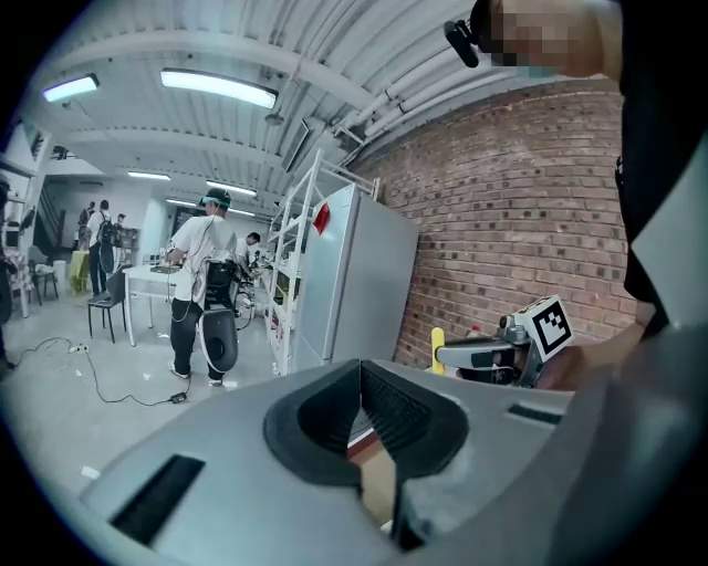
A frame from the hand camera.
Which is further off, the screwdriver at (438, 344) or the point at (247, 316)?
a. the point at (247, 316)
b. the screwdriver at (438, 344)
a. the point at (247, 316)
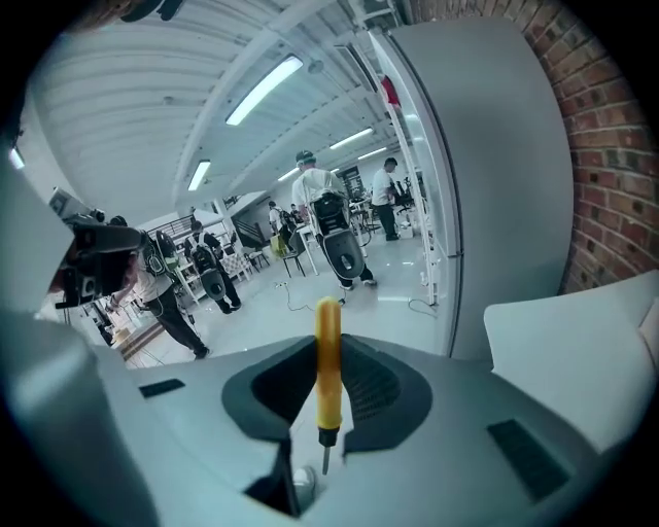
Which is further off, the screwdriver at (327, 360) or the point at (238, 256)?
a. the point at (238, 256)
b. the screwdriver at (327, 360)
a. the point at (238, 256)
